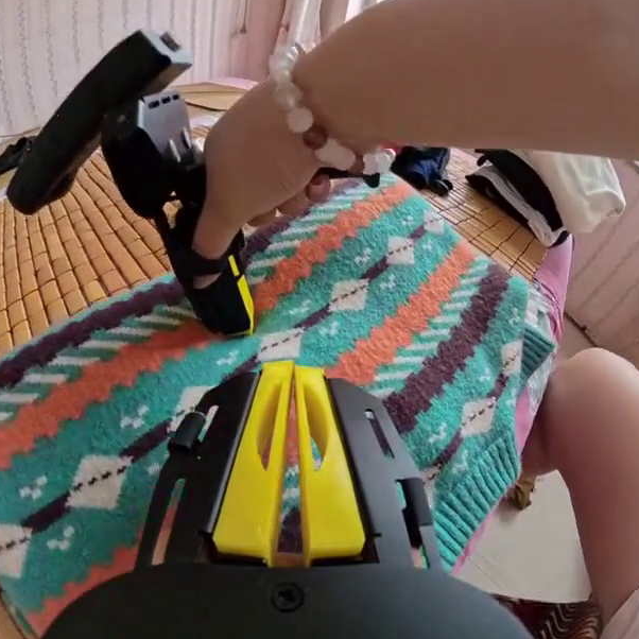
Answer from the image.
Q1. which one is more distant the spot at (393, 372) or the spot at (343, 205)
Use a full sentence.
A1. When the spot at (393, 372) and the spot at (343, 205) are compared by camera distance, the farther is the spot at (343, 205).

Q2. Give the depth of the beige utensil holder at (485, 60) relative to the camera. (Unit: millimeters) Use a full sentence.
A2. I don't see the beige utensil holder anywhere in the frame.

